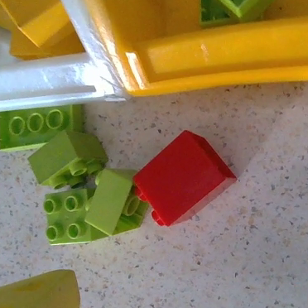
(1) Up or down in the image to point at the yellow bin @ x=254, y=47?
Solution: up
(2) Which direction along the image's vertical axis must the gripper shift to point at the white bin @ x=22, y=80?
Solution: up
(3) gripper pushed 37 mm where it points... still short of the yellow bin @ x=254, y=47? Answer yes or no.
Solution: yes
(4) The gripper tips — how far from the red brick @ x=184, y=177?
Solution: approx. 71 mm
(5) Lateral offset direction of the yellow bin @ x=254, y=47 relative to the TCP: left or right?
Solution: right
